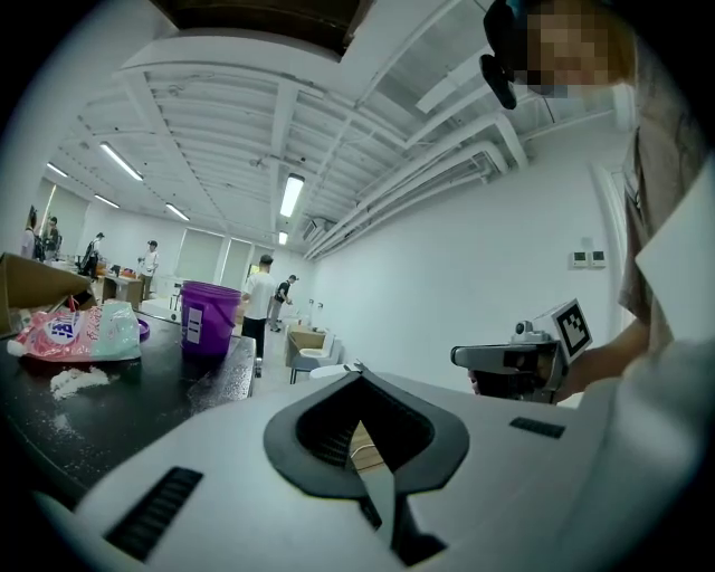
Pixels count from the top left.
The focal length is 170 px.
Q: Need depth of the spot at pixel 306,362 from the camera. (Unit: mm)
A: Roughly 2060 millimetres
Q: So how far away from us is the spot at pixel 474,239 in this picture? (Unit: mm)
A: Roughly 1139 millimetres
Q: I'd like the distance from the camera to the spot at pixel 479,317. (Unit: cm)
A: Roughly 102.1 centimetres
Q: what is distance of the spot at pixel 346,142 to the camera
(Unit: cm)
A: Roughly 137.8 centimetres
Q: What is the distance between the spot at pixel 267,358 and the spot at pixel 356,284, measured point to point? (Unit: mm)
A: Roughly 2038 millimetres
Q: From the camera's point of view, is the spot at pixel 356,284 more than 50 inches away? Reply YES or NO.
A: YES
